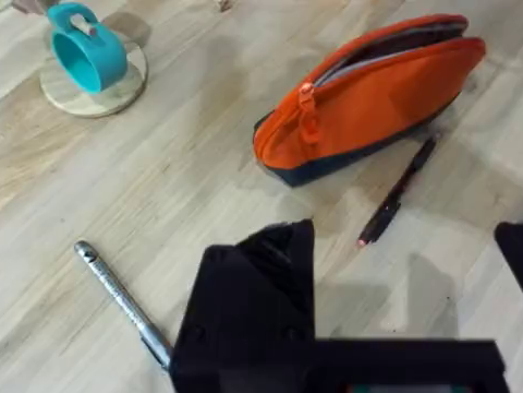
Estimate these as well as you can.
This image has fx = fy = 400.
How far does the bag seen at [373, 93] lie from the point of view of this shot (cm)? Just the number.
33
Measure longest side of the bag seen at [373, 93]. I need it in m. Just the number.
0.22
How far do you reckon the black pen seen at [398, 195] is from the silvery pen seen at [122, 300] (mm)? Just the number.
263
